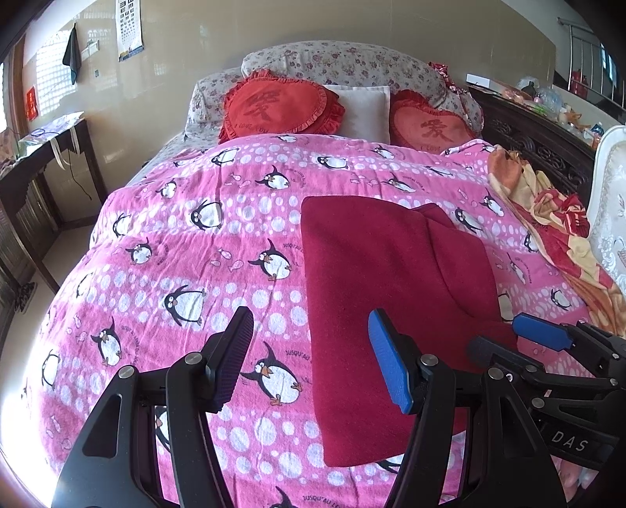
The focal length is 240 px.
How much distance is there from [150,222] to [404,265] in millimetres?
361

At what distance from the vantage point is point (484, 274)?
7.26 inches

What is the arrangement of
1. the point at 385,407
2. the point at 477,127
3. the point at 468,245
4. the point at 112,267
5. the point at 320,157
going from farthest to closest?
the point at 477,127 → the point at 320,157 → the point at 112,267 → the point at 468,245 → the point at 385,407

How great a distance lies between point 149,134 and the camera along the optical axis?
41.83 inches

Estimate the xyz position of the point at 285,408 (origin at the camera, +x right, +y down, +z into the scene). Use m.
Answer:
(-0.021, 0.130, 0.176)

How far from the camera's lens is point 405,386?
0.067 meters

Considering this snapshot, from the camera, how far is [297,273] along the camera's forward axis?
282 millimetres

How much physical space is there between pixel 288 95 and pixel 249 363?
0.748 meters

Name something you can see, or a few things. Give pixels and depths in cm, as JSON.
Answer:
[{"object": "pink penguin blanket", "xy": [188, 250], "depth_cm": 29.4}]

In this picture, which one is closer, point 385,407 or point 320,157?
point 385,407

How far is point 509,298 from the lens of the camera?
23.8 centimetres

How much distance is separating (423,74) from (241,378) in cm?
118.3

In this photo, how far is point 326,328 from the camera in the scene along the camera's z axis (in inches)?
7.08

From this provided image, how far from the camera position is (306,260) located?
23.7cm

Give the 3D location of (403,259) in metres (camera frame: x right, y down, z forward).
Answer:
(0.085, 0.003, 0.209)

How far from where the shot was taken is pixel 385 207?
23.8 cm

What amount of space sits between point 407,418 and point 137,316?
0.937 ft

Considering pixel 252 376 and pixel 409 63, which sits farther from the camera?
pixel 409 63
